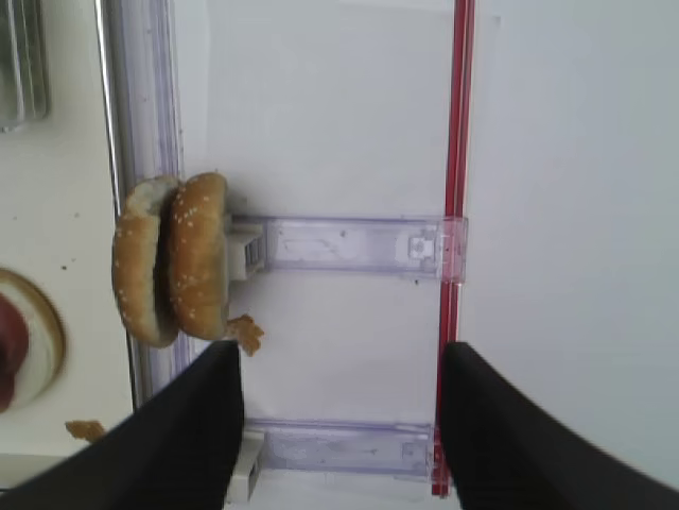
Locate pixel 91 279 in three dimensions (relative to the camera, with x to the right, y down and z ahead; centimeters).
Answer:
(-15.2, 2.5, 31.6)

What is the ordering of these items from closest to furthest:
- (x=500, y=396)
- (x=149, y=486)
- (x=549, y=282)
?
(x=149, y=486), (x=500, y=396), (x=549, y=282)

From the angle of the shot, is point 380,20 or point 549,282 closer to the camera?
point 380,20

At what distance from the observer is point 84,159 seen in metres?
0.30

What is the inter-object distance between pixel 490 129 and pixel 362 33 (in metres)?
0.09

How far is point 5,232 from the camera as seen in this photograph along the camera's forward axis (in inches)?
12.33

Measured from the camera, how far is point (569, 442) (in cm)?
7.7

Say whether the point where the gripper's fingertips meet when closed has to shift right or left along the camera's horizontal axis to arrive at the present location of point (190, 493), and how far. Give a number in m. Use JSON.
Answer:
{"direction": "left", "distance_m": 0.024}

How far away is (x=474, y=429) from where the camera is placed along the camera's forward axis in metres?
0.09

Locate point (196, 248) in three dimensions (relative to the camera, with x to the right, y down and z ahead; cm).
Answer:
(-6.4, 0.4, 22.7)

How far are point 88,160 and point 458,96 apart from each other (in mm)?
212

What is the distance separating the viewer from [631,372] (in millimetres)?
307

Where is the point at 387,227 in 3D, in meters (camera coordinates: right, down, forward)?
(0.026, -0.006, 0.298)

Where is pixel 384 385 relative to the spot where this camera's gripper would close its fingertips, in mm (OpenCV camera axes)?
(26, 57, 201)

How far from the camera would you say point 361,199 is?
29.6cm

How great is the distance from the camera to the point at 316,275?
30.7cm

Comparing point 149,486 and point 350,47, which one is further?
point 350,47

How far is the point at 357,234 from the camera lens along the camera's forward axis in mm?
300

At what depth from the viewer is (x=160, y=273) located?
22.9 cm

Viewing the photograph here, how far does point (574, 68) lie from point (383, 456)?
253 mm

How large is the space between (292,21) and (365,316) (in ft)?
0.56

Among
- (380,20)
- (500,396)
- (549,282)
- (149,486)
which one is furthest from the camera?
(549,282)

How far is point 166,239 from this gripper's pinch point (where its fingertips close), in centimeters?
14.1

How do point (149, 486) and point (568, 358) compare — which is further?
point (568, 358)

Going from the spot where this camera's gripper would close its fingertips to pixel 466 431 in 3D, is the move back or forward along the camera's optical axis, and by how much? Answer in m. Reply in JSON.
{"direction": "back", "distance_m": 0.021}

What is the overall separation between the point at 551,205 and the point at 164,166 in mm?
220

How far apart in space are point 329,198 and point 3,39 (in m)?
0.18
